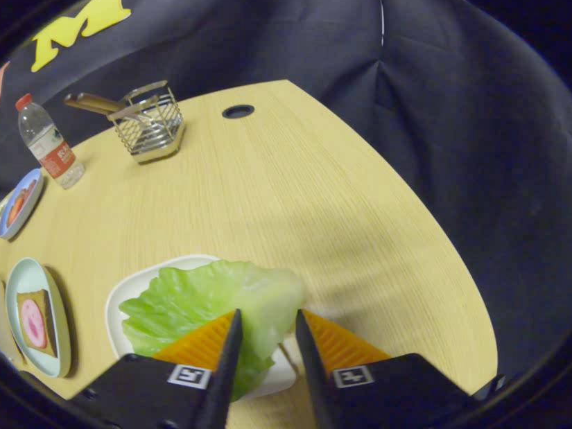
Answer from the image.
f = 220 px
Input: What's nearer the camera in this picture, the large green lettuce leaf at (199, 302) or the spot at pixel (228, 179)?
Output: The large green lettuce leaf at (199, 302).
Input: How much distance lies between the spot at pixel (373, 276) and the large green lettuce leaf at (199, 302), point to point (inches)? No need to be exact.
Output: 5 in.
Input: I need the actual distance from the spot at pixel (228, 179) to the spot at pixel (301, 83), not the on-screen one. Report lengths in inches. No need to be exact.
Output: 21 in.
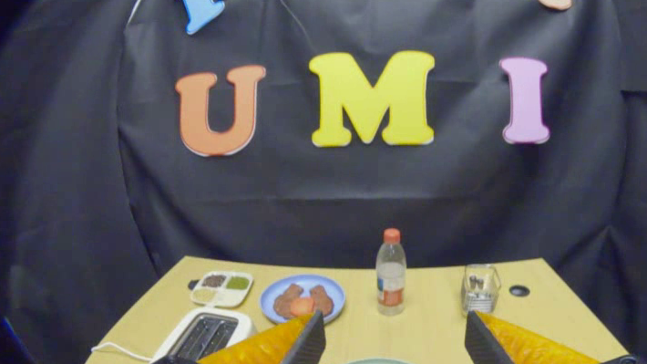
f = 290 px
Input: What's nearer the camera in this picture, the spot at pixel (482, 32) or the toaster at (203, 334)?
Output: The toaster at (203, 334).
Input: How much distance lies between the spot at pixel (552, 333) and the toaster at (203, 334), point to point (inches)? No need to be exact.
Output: 26 in.
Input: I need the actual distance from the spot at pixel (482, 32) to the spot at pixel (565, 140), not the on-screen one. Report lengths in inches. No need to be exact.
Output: 19 in.
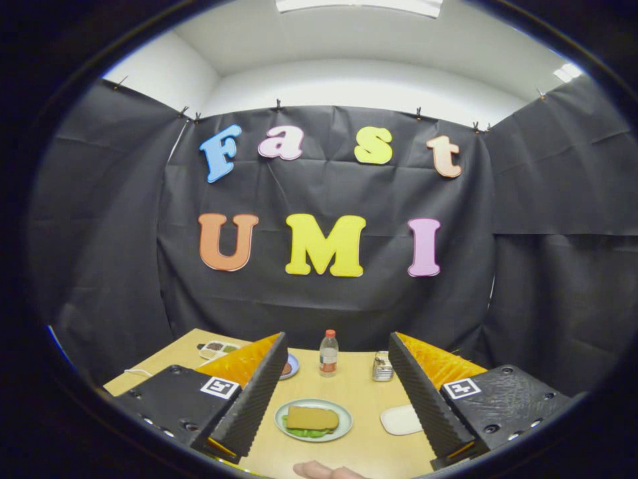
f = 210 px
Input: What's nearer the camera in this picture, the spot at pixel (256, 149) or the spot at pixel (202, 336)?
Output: The spot at pixel (202, 336).
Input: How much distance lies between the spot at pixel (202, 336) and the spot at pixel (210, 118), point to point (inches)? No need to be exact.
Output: 55 in.
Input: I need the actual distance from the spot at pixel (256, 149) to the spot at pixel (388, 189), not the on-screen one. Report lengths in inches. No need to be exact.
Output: 28 in.
